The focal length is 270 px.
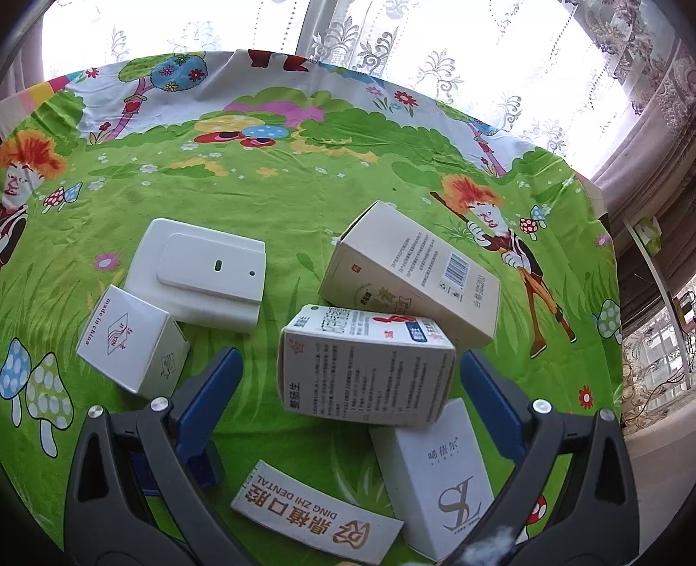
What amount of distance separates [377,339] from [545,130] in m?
0.778

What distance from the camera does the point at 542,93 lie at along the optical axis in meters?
0.414

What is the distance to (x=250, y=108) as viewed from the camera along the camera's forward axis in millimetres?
301

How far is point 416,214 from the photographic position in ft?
0.833

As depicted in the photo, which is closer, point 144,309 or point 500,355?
point 144,309

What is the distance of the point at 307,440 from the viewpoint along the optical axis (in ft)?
0.379

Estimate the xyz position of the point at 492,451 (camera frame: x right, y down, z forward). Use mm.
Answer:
(95, 124, 133)

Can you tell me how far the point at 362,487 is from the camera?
106 mm

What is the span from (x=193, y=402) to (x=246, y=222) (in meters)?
0.146

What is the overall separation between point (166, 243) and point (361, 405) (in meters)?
0.135

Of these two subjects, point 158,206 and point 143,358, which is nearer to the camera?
point 143,358

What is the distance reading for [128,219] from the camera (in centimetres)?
15.3

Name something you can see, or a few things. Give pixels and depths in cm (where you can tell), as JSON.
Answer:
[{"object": "small white cube box", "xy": [130, 339], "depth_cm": 8.0}, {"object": "printed medicine box", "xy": [369, 375], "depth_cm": 9.5}, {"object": "SL box", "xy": [439, 470], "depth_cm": 9.1}, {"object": "large barcode box", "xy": [417, 270], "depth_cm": 13.4}, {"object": "green cartoon cloth", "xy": [304, 174], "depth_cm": 24.1}, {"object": "dental box", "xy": [317, 518]}]

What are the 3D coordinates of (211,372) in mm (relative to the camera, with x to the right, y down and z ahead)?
(-52, 38, 84)

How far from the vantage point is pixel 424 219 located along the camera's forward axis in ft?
0.827

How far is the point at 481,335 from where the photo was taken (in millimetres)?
124

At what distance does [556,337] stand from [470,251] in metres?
0.137

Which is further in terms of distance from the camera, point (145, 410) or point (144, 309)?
point (144, 309)
